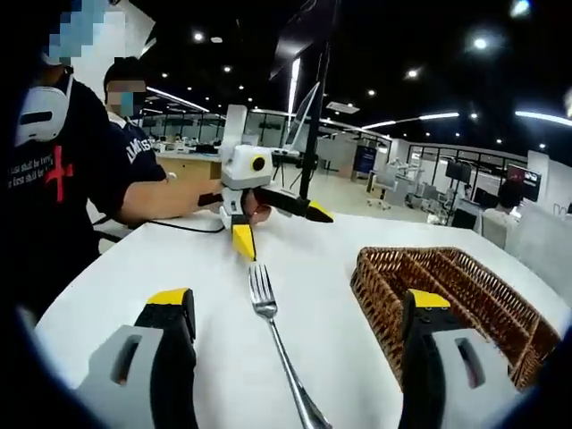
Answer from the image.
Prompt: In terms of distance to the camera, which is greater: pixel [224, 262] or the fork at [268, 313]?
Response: Probably pixel [224, 262].

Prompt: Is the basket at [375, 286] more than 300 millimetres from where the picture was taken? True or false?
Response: False

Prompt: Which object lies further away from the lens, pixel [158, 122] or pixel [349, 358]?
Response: Pixel [158, 122].

